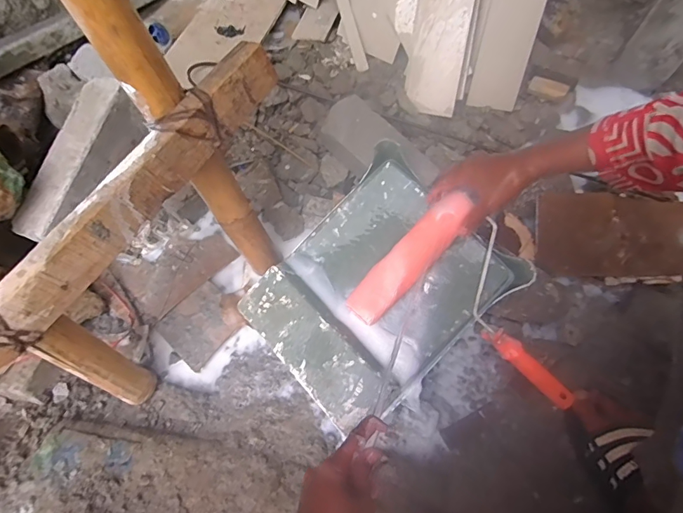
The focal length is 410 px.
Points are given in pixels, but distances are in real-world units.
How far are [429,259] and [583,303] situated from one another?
1.140ft

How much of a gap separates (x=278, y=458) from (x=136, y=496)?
197 millimetres

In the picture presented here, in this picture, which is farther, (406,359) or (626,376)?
(626,376)

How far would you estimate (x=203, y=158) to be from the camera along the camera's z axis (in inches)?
19.60

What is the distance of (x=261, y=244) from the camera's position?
69.3 centimetres

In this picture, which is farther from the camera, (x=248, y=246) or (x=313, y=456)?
(x=248, y=246)

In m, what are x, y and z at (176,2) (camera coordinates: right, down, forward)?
(-0.411, -0.632, 1.027)

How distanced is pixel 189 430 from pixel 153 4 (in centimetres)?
101.4

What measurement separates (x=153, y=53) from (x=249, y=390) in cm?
49.3

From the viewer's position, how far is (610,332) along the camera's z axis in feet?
2.260

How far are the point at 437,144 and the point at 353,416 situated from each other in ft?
1.829

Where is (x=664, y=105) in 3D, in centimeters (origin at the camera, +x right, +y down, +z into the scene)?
(31.5, -14.7, 39.5)

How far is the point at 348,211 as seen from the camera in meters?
0.664

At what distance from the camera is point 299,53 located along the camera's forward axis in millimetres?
906

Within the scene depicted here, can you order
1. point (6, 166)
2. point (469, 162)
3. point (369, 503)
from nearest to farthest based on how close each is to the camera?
point (369, 503) → point (469, 162) → point (6, 166)

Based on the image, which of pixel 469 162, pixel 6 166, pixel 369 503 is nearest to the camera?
pixel 369 503

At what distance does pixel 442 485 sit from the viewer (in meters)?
0.576

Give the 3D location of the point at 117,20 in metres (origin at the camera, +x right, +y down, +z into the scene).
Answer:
(-0.220, -0.231, 0.405)

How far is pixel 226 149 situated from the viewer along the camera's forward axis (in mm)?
859

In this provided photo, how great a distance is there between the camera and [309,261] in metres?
0.652

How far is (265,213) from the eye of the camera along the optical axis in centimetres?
80.4

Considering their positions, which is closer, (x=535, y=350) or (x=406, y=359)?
(x=406, y=359)

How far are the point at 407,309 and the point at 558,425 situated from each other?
11.31 inches
